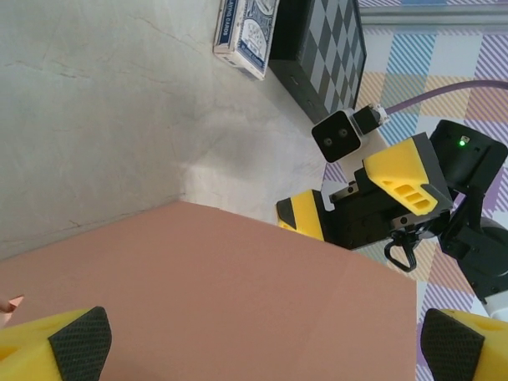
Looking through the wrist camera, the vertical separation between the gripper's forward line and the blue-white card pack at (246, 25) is eight centimetres up.
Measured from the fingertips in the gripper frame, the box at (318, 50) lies seven centimetres to the right, six centimetres up and thirty-five centimetres forward.
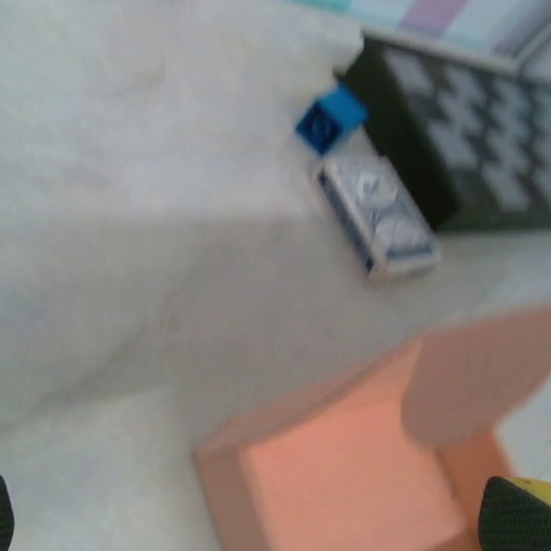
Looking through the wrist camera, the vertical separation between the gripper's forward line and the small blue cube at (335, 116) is four centimetres up.
